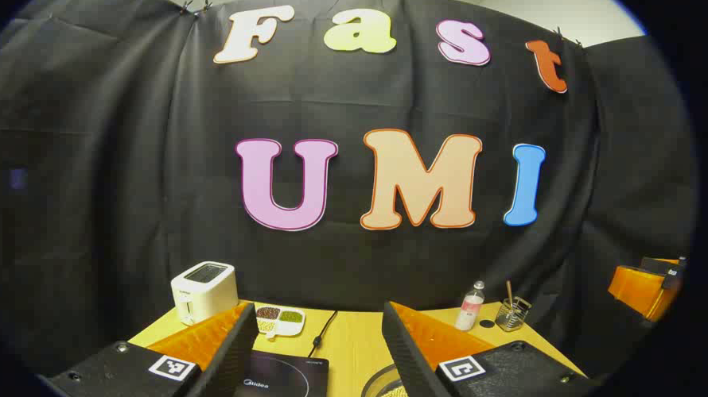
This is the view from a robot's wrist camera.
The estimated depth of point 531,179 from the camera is 0.634 metres.
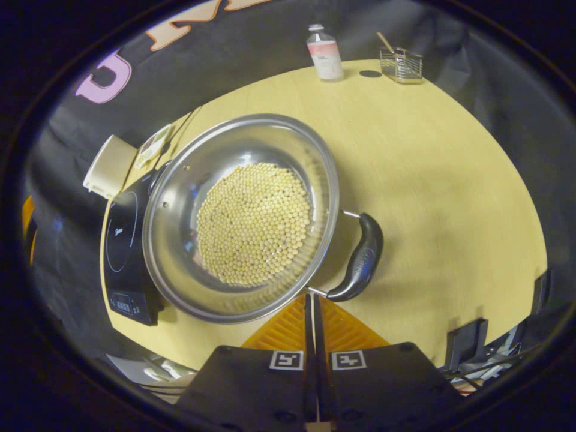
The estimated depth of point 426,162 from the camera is 0.201 metres.
